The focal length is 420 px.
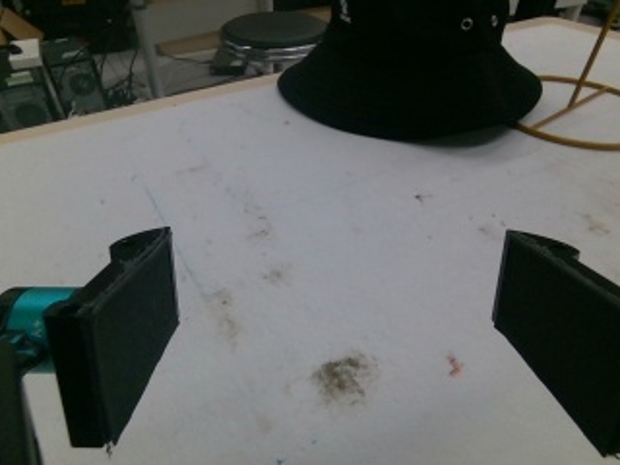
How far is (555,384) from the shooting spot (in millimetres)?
83

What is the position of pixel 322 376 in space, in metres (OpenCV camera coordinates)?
(0.006, 0.069, 0.200)

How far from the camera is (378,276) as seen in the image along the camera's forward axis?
25.1 cm

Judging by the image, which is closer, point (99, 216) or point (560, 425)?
point (560, 425)

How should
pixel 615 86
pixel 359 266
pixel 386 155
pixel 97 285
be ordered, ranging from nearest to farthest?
pixel 97 285 < pixel 359 266 < pixel 386 155 < pixel 615 86

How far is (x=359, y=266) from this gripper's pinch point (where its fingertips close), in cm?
14.5

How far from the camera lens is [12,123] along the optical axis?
3.950 ft

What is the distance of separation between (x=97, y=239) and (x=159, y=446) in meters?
0.15

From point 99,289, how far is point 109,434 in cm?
2.4

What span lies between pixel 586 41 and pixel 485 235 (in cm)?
49.4

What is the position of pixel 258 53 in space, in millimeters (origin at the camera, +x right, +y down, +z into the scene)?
(-134, -465, 1083)

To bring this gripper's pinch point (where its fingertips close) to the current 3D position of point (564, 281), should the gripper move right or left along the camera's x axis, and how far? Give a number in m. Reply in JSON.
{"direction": "right", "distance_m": 0.042}

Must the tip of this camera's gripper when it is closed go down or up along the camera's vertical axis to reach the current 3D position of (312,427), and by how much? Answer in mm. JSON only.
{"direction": "down", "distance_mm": 77}

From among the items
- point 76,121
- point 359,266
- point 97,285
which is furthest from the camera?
point 76,121

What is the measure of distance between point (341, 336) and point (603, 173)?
0.27 metres

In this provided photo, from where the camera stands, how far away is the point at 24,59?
127.1cm

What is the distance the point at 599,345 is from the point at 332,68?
1.252 ft

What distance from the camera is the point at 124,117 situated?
0.41 meters

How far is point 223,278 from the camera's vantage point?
24.7cm

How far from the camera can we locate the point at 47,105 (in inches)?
48.88

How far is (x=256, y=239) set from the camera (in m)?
0.27

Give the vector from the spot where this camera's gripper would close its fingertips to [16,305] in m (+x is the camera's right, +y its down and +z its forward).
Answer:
(-0.060, 0.006, -0.038)

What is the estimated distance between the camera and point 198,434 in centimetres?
17.8

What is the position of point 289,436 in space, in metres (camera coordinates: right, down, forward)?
(-0.009, 0.087, 0.178)

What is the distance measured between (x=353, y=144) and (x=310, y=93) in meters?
0.08

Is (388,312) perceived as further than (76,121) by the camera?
No

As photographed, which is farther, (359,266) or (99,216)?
(99,216)
